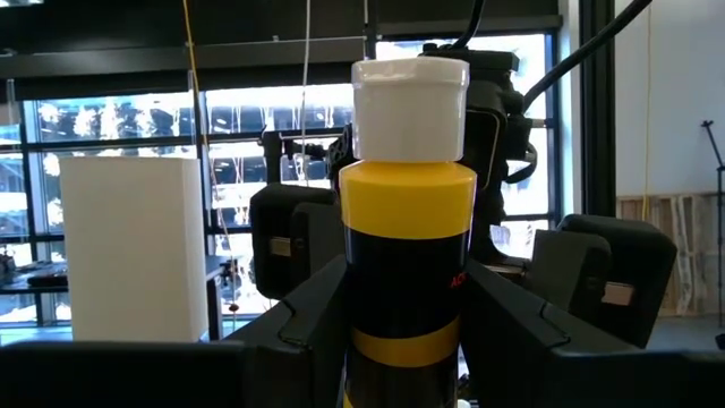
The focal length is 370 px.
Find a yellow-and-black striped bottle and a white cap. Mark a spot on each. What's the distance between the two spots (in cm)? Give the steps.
Yellow-and-black striped bottle: pixel (406, 188), depth ≈ 7.6 cm
White cap: pixel (409, 117), depth ≈ 7.6 cm
Gap across the image ≈ 1.5 cm
Depth gap = 7.6 - 7.6 = 0.0 cm
Straight-line distance = √(gap across the image² + depth gap²) = √(1.5² + 0.0²) = 1.5 cm
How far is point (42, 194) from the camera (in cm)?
321.8
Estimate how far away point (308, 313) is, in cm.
6.9
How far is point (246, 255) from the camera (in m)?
3.230
